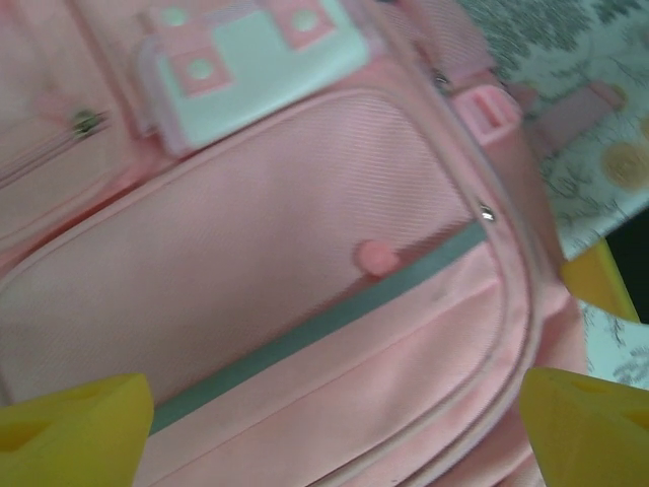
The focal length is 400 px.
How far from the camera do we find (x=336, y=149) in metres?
0.188

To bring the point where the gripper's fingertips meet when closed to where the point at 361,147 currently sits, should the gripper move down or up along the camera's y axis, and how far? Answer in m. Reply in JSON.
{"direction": "up", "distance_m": 0.081}

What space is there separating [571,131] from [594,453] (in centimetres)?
28.2

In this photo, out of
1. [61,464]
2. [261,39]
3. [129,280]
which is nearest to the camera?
[61,464]

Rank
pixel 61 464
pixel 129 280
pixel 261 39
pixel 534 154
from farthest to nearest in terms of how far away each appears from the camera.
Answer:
pixel 534 154, pixel 261 39, pixel 129 280, pixel 61 464

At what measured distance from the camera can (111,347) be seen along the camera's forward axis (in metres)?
0.165

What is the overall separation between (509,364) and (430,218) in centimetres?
7.3

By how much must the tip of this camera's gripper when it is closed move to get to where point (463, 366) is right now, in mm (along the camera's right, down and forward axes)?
(57, 19, 76)

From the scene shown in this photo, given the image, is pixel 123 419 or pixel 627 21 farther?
pixel 627 21

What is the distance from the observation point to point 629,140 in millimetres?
286

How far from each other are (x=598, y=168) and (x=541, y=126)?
50mm

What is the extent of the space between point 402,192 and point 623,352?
19.1cm

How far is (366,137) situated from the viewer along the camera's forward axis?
19.1 centimetres

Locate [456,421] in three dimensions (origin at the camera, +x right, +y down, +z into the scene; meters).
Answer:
(0.055, 0.076, 0.167)

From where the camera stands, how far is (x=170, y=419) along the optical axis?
15.3 cm

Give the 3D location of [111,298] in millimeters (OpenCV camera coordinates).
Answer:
(-94, 24, 169)

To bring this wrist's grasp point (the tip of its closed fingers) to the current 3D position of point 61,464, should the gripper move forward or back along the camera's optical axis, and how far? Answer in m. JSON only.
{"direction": "back", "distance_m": 0.028}

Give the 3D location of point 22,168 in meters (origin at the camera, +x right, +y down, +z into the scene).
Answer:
(-0.141, -0.035, 0.180)

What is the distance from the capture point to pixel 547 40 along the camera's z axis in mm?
307

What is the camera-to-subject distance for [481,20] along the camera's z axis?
1.017 ft

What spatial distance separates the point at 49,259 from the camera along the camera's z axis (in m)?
0.170

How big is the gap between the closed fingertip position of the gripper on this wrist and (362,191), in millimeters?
110

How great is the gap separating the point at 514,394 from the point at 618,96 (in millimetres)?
256

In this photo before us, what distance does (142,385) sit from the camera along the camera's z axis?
0.092 meters

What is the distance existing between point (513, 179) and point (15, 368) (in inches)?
9.93

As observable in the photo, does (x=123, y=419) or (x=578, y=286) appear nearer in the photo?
(x=123, y=419)

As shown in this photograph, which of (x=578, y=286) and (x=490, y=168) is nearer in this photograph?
(x=578, y=286)
